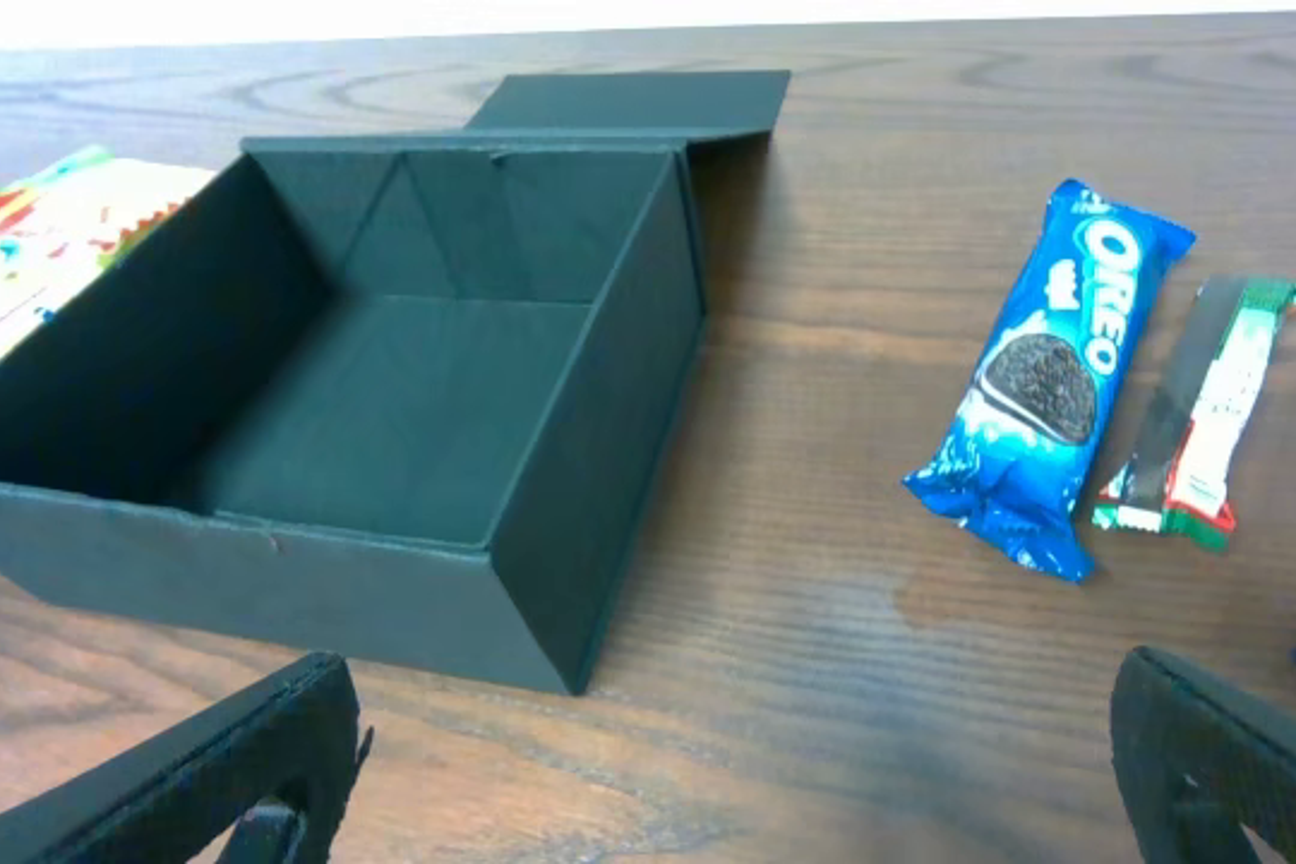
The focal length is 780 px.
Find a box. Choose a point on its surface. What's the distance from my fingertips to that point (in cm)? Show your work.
Where the fingertips would meet: pixel (720, 714), depth: about 9.5 cm
Box: pixel (310, 447), depth: about 31.6 cm
Forward = object depth - fingertip depth = 31.6 - 9.5 = 22.1 cm
Right of the fingertips: about -16.8 cm
Down from the fingertips: about -2.7 cm
Straight-line distance = sqrt(forward^2 + right^2 + down^2) = sqrt(22.1^2 + (-16.8)^2 + (-2.7)^2) = 27.9 cm
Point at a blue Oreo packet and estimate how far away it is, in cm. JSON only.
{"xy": [1004, 476], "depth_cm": 22.6}
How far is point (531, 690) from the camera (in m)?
0.236
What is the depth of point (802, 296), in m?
0.347
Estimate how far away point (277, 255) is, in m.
0.351
